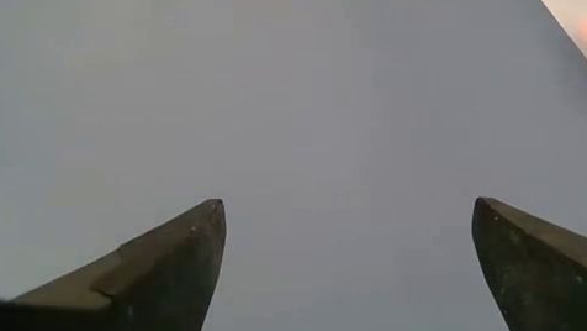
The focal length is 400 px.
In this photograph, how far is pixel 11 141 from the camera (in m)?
0.259

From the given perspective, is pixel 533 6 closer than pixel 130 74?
Yes

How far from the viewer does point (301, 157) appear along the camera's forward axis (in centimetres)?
21.4

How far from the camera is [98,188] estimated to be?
232 millimetres

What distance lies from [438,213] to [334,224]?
0.164ft

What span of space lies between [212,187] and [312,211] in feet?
0.186

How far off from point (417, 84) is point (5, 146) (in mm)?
256

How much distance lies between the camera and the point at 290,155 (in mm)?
216

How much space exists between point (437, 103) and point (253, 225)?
117mm

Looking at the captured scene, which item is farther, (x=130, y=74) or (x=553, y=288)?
(x=130, y=74)

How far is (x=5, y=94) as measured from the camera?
0.276 metres

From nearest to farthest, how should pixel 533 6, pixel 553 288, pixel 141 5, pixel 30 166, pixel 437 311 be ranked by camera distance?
pixel 553 288
pixel 437 311
pixel 533 6
pixel 30 166
pixel 141 5

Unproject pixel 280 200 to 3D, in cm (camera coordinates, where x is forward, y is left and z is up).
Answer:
(20.7, 0.6, -1.8)

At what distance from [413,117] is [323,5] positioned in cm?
9.9

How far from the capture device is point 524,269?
85 millimetres

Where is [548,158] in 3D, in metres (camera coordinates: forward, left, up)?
(0.188, -0.124, 0.003)

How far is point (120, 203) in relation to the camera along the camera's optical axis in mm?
225

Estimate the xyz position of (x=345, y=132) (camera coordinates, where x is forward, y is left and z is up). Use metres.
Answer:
(0.215, -0.029, 0.018)

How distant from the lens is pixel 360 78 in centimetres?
22.6

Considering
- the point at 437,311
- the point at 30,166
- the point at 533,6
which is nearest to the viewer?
the point at 437,311

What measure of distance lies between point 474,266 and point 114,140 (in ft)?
0.684

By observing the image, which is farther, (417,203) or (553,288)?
(417,203)

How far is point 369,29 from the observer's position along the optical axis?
23.8 centimetres
